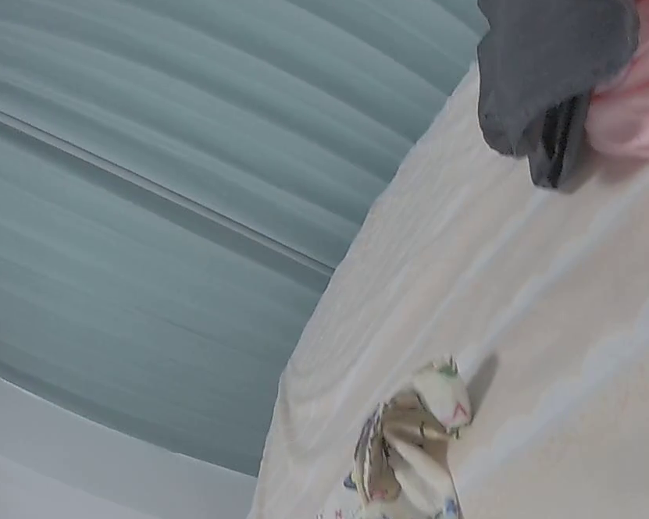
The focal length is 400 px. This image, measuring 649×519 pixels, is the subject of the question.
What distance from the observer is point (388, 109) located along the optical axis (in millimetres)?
1346

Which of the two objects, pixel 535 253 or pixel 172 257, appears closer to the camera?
pixel 535 253

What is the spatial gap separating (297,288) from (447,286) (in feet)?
4.71

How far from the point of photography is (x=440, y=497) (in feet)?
0.56

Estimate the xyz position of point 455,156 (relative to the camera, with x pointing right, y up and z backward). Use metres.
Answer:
(0.162, 0.141, -0.528)

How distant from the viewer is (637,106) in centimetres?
13.6

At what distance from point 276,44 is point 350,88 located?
272 millimetres

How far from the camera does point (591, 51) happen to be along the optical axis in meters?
0.12

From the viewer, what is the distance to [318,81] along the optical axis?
135.3 centimetres

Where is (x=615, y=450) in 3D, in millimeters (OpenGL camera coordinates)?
(87, -57, -92)

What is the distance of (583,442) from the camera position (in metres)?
0.11

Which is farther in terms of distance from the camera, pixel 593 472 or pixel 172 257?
pixel 172 257

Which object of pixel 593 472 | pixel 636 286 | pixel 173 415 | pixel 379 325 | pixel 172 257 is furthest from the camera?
pixel 173 415

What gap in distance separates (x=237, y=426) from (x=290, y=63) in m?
1.81

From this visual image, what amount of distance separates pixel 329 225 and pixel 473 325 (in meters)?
1.35

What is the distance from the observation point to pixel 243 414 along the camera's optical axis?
7.199 ft

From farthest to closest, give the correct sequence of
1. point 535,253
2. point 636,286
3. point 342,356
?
point 342,356 → point 535,253 → point 636,286

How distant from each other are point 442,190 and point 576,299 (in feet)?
1.17

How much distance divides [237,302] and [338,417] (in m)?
1.43

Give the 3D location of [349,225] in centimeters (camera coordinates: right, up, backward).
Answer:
(8.9, 12.3, -156.1)

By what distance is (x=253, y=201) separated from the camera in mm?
1589

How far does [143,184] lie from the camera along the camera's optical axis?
1628mm

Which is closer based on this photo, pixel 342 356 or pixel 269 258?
pixel 342 356
